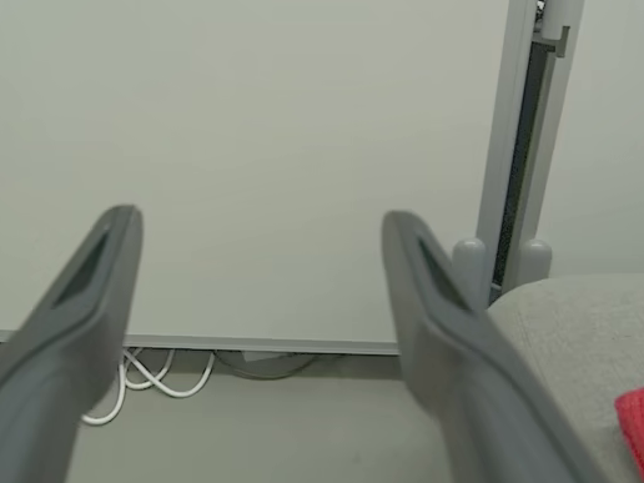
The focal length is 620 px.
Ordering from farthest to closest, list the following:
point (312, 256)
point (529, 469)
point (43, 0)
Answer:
point (312, 256) > point (43, 0) > point (529, 469)

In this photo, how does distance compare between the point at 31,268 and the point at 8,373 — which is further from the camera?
the point at 31,268

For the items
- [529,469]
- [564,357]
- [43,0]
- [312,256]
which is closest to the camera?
[529,469]

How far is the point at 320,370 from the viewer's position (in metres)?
0.914

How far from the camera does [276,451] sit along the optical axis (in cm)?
77.6

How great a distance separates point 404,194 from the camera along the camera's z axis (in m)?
0.747

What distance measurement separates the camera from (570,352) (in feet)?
1.380

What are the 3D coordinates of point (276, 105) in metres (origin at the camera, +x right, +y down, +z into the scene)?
(-0.054, -0.157, 0.691)

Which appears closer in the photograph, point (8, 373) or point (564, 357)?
point (8, 373)

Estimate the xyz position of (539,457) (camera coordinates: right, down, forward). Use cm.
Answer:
(2.3, 2.3, 6.8)

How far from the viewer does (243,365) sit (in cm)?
90.2

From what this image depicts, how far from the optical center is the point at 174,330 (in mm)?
833

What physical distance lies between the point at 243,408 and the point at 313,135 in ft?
1.266

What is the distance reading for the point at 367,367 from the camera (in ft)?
3.035

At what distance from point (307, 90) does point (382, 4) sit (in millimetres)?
123

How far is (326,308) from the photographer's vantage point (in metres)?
0.822

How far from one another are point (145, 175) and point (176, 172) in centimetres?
3.9

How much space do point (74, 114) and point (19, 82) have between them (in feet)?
0.233

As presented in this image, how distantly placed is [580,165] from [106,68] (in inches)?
22.11

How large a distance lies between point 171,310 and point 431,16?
493mm

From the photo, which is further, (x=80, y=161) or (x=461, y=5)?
(x=80, y=161)

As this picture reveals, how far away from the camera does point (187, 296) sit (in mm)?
809

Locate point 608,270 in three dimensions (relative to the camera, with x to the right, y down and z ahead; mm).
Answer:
(357, 35, 801)
